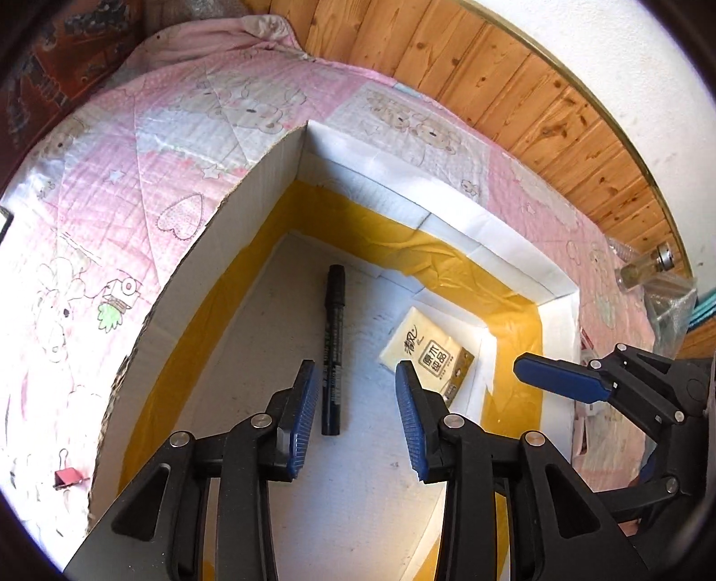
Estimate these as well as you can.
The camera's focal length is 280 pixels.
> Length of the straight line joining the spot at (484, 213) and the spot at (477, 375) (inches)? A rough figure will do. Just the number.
6
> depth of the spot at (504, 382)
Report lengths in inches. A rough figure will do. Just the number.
8
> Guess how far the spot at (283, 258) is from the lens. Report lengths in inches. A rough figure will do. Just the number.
9
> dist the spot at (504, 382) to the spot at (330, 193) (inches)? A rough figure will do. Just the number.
8
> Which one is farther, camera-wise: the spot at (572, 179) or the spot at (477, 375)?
spot at (572, 179)
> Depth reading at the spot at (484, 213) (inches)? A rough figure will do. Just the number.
6
